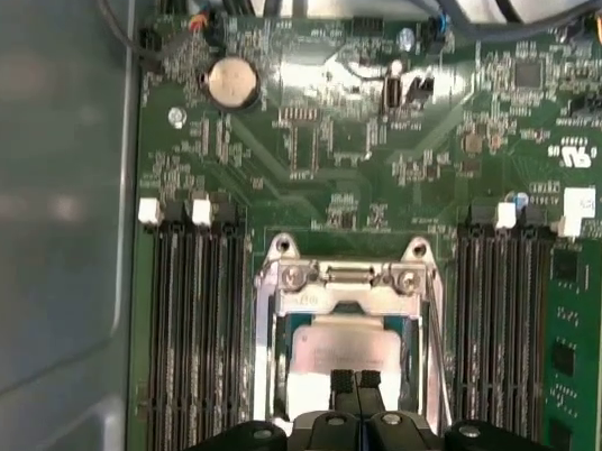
the round battery at pixel <230, 80>, width
Answer in millimeters. Answer in JSON.
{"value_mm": 21}
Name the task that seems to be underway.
Working on a computer motherboard
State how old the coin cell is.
I can't tell the coin cell's age from the photo.
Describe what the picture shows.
A black gripper reaches toward a metal-framed processor socket on a green circuit board, with banks of dark memory slots on both sides and a round coin battery near the top left.
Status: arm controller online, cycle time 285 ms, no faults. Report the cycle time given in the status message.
285 ms
